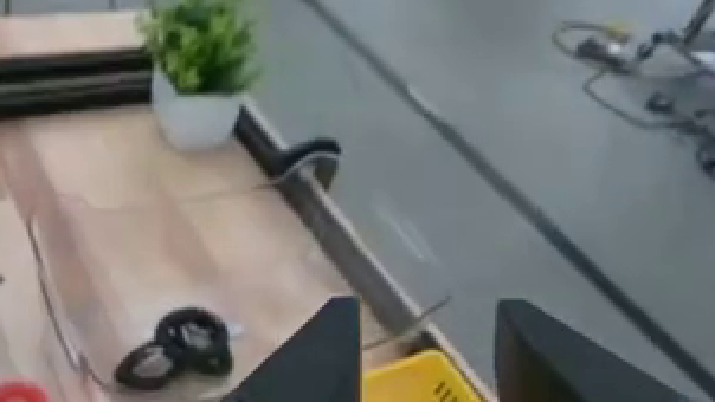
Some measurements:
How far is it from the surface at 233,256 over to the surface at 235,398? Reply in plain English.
Straight-line distance, the surface at 233,256 to the surface at 235,398: 22.8 in.
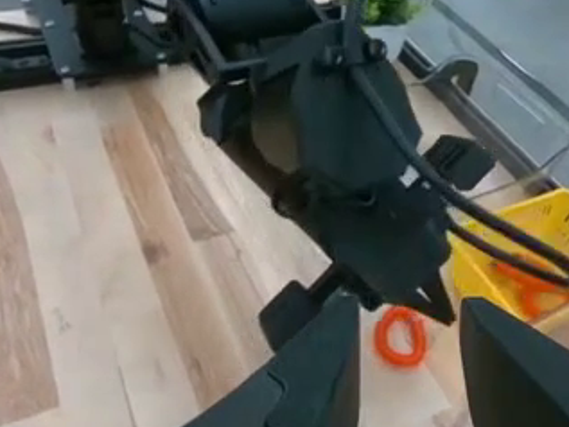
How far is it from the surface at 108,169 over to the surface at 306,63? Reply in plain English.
Straight-line distance, the surface at 108,169 to the surface at 306,63: 15.6 in.
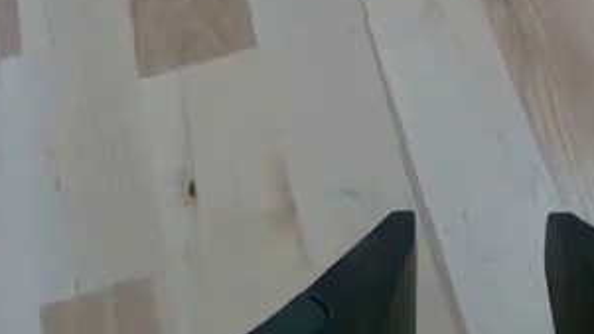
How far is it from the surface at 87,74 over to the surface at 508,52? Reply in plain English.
Straight-line distance, the surface at 87,74 to the surface at 508,52: 6.3 in.
